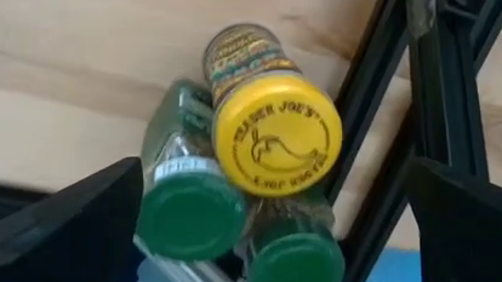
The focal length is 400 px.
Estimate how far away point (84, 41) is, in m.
0.229
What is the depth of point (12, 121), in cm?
24.2
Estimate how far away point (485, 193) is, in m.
0.083
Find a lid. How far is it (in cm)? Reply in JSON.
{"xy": [194, 209], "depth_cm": 15.9}
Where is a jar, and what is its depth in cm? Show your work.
Pixel: (275, 120)
Edges: (215, 153), (302, 77)
Span in the image = √((302 - 215)² + (153 - 77)²) = 116 px
Physical span ≈ 4.3 cm
Distance = focal length × physical span / span in the image = 400 × 4.3 / 116 = 14.8 cm
